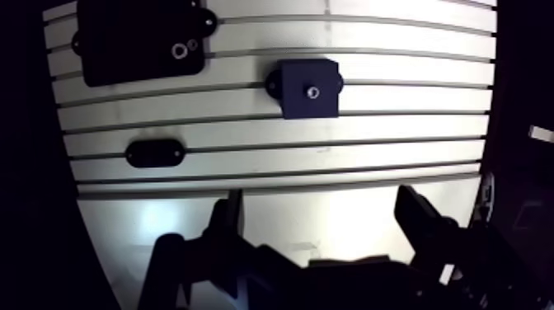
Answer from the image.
Along the viewing direction, how far away is point (508, 223)? Use inches.

The distance between the lens and point (508, 223) is 71.8 inches.

Along the viewing direction, how far away is the table at (396, 124)? Use inches.

The distance between the lens and the table at (396, 124) is 19.6 inches.

Along the viewing direction, how far away is point (69, 48)? Use inches.

The distance between the lens and point (69, 48) is 17.0 inches.

Along the viewing direction, how far away is point (73, 78)? Use inches.

The distance between the lens and point (73, 78) is 17.8 inches.

